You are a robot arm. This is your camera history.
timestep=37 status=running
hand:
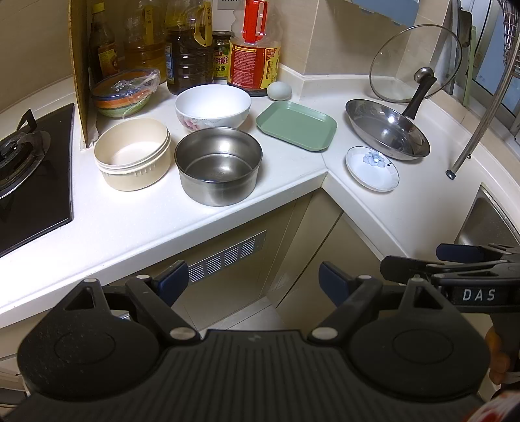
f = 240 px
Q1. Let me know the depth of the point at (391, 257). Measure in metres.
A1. 0.158 metres

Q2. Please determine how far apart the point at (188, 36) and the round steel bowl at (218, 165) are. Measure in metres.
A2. 0.297 metres

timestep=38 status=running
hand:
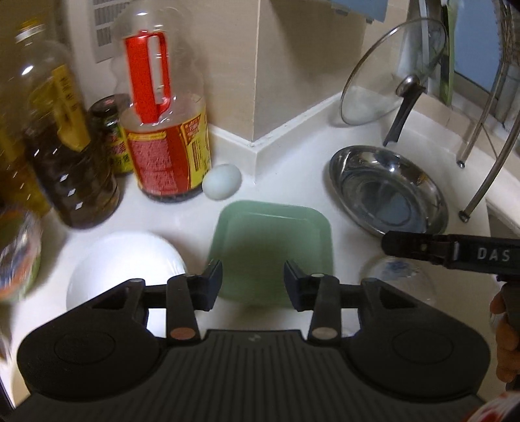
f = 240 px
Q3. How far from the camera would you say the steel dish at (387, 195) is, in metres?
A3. 0.354 metres

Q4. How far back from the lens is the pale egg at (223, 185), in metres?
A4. 0.312 metres

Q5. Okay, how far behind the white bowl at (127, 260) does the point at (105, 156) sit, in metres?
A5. 0.073 metres

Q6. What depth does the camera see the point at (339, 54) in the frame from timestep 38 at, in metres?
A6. 0.412 metres

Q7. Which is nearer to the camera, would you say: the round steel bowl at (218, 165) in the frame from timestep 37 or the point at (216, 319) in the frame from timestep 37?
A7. the round steel bowl at (218, 165) in the frame from timestep 37

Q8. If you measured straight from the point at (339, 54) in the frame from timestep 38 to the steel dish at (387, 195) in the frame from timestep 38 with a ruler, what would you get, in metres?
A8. 0.305 metres

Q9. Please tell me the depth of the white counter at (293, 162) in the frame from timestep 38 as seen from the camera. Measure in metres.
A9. 0.398 metres

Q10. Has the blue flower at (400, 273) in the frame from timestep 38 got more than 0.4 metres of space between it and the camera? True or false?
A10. false

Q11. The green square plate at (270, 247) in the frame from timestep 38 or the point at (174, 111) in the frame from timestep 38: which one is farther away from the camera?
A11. the green square plate at (270, 247) in the frame from timestep 38

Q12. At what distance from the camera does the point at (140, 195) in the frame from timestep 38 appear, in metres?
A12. 0.332 metres

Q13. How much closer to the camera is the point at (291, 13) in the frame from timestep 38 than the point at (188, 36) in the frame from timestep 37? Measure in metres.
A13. 0.156 metres

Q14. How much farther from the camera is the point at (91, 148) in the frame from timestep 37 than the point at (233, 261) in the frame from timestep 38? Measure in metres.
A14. 0.093 metres

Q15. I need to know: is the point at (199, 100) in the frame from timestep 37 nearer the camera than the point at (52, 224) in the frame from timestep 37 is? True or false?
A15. false

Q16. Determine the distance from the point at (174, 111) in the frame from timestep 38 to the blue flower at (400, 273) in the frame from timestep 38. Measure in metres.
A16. 0.322 metres

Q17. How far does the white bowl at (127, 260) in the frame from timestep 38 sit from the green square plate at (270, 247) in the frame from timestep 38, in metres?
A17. 0.160 metres

